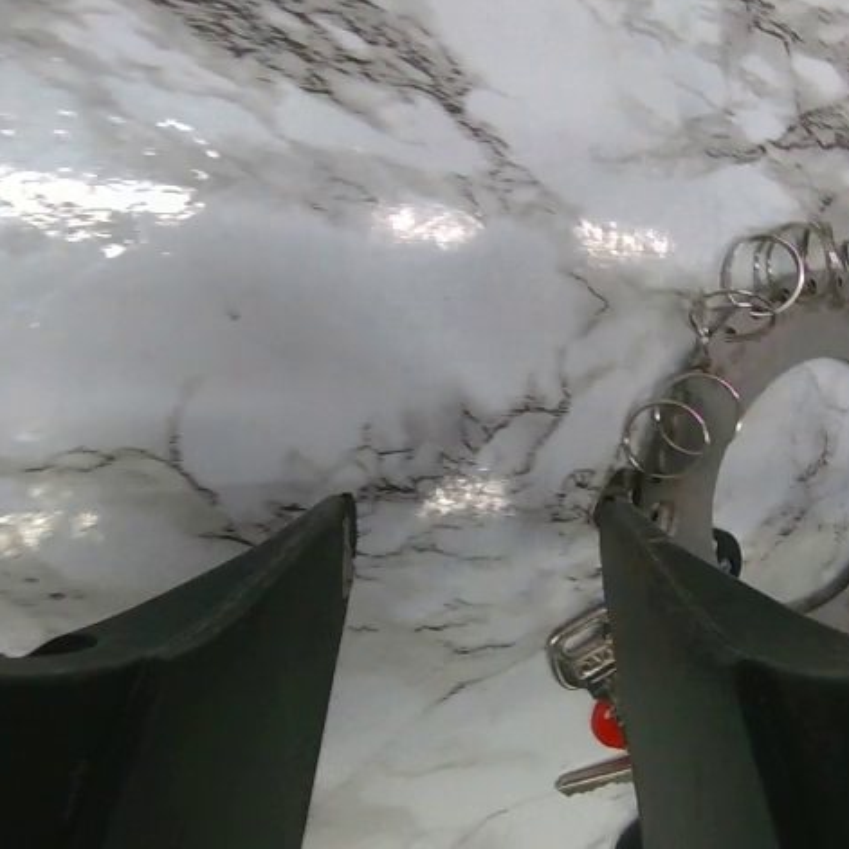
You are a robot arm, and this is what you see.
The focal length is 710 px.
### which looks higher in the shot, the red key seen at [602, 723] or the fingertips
The fingertips

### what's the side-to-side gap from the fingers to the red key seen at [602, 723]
Right by 1.4 in

